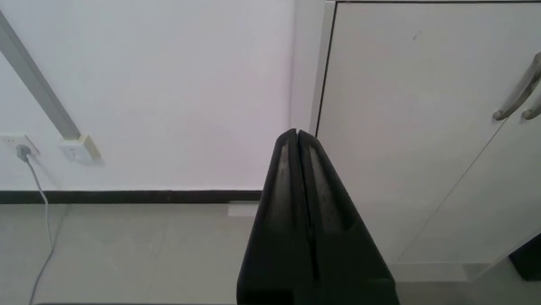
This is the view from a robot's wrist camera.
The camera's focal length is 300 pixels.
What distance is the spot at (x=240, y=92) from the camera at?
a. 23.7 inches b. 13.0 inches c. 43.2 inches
a.
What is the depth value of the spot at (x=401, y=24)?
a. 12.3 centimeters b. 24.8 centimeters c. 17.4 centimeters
b.
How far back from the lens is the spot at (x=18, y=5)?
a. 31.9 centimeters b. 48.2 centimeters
b.
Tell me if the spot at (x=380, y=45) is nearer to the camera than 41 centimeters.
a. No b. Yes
b.
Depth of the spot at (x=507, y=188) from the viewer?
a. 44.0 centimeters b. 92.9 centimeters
a.
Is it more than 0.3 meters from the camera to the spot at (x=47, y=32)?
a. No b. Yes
b.
